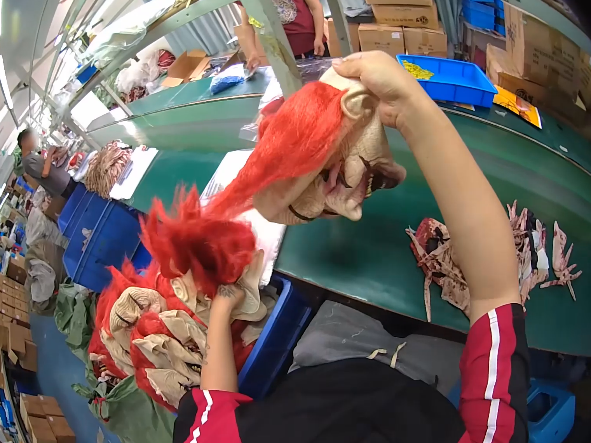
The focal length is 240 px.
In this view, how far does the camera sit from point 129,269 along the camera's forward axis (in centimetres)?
65.9

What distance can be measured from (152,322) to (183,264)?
0.187 m

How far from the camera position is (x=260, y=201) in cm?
36.8

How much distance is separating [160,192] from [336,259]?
77.6 centimetres

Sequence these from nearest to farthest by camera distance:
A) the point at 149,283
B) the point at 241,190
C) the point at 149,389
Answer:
the point at 241,190 → the point at 149,389 → the point at 149,283

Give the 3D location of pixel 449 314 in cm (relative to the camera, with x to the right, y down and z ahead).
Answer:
(34.7, 20.0, 42.1)

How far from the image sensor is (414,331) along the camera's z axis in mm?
568

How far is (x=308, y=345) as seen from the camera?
51.9 cm

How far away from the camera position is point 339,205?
33.1 centimetres

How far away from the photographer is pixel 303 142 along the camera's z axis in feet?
0.813

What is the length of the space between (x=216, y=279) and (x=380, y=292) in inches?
15.14

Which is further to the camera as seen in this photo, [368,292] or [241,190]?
[368,292]

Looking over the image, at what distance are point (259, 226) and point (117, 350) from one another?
25.18 inches

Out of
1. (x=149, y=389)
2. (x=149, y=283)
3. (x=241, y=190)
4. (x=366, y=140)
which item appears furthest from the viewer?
(x=149, y=283)

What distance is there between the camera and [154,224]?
1.416ft

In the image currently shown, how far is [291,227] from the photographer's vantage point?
0.649 m

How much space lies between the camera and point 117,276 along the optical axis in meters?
0.596

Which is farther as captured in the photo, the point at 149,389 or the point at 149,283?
the point at 149,283

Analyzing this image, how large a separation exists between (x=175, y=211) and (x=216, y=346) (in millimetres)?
313

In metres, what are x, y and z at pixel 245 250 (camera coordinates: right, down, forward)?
(-0.110, 0.065, 0.517)

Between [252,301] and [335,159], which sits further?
[252,301]

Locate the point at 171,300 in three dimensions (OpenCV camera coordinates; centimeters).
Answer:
(-35.5, 22.8, 59.5)

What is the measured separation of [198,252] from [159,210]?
0.450 ft
